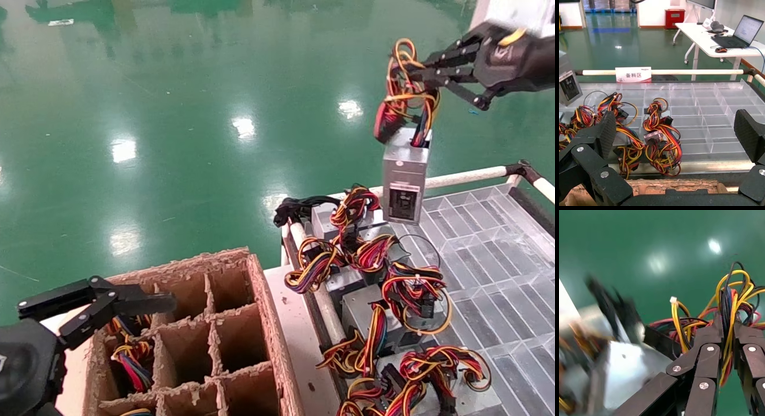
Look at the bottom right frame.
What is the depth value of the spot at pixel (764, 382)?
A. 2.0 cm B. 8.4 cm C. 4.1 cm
B
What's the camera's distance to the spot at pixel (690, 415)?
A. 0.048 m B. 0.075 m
B
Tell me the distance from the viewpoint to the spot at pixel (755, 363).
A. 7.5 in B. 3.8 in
B
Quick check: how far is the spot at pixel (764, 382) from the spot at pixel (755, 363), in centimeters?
1.3 cm
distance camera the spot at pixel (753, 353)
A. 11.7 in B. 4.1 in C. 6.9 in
B
